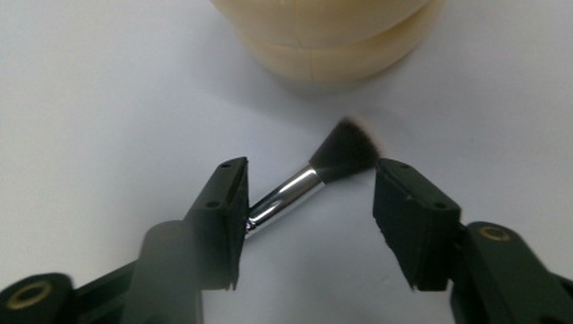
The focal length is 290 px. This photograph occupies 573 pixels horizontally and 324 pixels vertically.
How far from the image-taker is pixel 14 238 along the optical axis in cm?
17.8

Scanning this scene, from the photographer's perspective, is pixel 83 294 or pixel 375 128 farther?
pixel 375 128

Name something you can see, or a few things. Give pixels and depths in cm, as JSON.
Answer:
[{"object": "brush", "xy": [318, 177], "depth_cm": 13.1}]

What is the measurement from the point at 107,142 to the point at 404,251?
0.556 ft

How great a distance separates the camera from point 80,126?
0.178 metres

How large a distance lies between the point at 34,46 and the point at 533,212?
0.973ft

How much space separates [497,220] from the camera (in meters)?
0.122

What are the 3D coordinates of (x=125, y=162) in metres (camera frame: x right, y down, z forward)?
(-0.092, 0.001, 0.167)

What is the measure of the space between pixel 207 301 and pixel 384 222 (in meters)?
0.101

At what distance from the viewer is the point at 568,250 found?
0.116 metres

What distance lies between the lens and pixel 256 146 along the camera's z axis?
0.151 metres

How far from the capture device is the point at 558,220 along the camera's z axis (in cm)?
11.8

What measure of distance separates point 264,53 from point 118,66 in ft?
0.333

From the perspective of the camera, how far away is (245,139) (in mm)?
153

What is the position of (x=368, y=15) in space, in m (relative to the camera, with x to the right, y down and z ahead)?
(0.026, -0.047, 0.094)

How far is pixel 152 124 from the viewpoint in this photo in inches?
6.55

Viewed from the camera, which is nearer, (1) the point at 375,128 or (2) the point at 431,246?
(2) the point at 431,246
